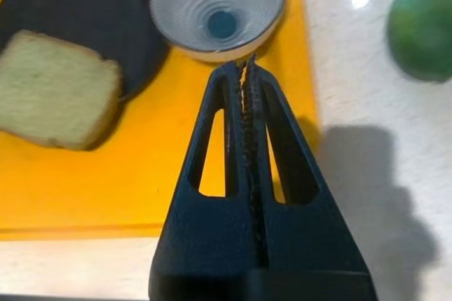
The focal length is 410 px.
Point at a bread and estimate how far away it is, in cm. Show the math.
Pixel: (48, 97)
Endpoints: (33, 142), (64, 41)
Size in the image = sqrt((64 - 33)**2 + (142 - 41)**2) = 106 px
Physical size ~ 10.0 cm
Depth = focal length * physical size / size in the image = 410 * 10.0 / 106 = 38.7 cm
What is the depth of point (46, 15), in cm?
42.2
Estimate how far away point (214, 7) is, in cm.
37.3
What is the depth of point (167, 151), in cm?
36.5
